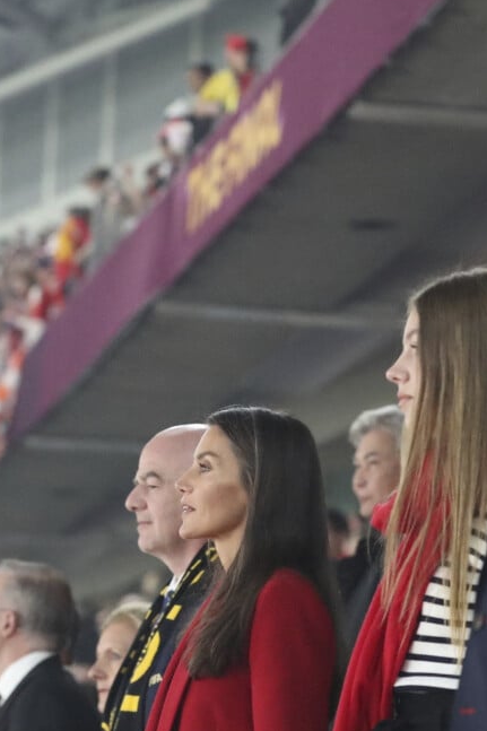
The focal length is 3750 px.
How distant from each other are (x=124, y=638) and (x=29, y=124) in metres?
40.8

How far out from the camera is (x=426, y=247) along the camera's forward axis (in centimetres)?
1816

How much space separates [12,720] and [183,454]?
1464mm

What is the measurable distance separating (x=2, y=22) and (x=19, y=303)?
15769mm

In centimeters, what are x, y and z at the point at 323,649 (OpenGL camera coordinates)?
(14, -49, -649)

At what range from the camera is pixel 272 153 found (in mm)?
15624

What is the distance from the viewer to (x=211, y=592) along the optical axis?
678 centimetres

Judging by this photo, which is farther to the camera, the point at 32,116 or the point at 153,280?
the point at 32,116

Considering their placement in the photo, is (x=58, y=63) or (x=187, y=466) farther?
(x=58, y=63)

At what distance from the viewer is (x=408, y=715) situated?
17.7ft

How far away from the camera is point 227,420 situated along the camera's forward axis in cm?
687

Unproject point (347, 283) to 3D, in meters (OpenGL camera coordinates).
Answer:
(0.53, 0.42, -19.07)

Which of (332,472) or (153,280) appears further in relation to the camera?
(332,472)

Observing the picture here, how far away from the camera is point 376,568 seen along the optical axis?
22.2 ft

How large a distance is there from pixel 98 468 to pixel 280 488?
68.9 ft

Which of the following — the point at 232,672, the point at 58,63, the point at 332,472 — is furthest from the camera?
the point at 58,63

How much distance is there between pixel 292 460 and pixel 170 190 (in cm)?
1310

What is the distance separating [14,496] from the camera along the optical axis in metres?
28.8

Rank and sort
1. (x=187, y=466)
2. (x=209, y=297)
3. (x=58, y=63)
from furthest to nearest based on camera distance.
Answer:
1. (x=58, y=63)
2. (x=209, y=297)
3. (x=187, y=466)

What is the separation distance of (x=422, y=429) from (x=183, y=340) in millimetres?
15634

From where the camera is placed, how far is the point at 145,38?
4530cm

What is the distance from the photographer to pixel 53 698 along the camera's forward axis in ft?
29.8

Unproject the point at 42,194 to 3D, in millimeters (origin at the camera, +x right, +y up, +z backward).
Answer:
(-2598, 2204, -48420)
